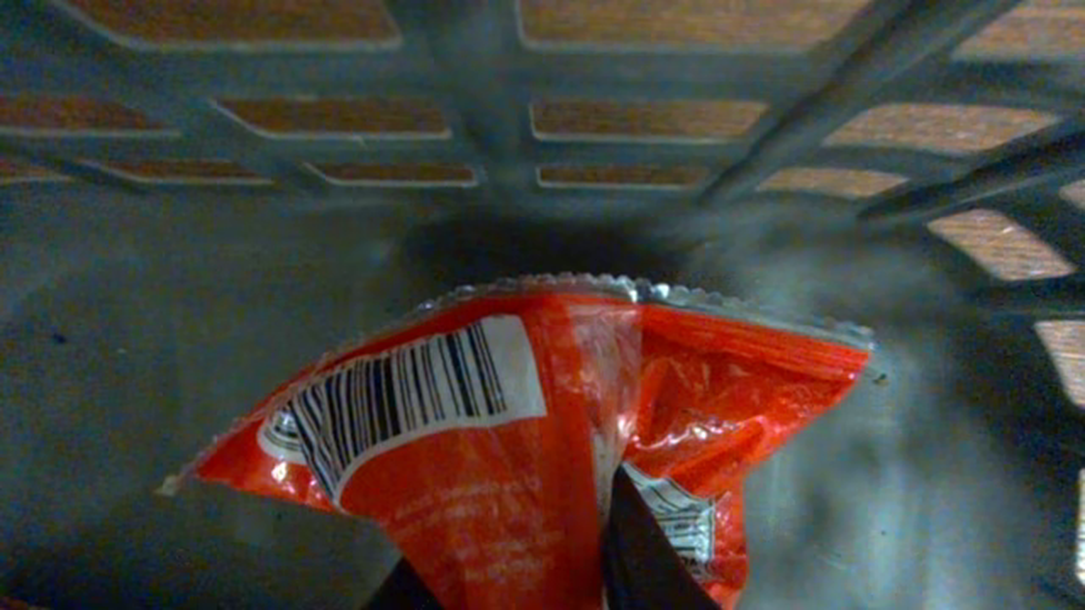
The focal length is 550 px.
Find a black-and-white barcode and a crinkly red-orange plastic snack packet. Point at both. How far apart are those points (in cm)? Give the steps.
Black-and-white barcode: at (453, 380), depth ≈ 8.1 cm
Crinkly red-orange plastic snack packet: at (450, 432), depth ≈ 7.9 cm
Offset across the image ≈ 0.7 cm
Depth offset = 8.1 - 7.9 = 0.2 cm
Distance = √(offset across the image² + depth offset²) = √(0.7² + 0.2²) = 0.7 cm
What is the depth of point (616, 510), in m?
0.08
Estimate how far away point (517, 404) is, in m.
0.08
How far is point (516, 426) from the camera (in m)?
0.08
